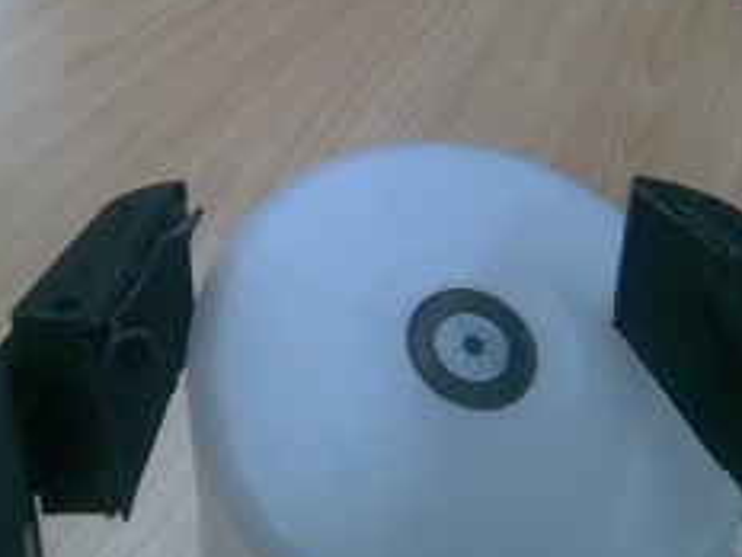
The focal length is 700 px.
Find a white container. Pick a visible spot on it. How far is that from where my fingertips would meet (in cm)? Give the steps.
Where the fingertips would meet: pixel (392, 235), depth ≈ 11.4 cm
White container: pixel (500, 452), depth ≈ 7.8 cm
Forward = object depth − fingertip depth = 7.8 − 11.4 = -3.6 cm
Right of the fingertips ≈ 0.9 cm
Down from the fingertips ≈ 2.2 cm
Total distance = √(forward² + right² + down²) = √((-3.6)² + 0.9² + 2.2²) = 4.3 cm
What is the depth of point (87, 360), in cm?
6.6
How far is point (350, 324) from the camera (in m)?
0.086
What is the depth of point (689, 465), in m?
0.080
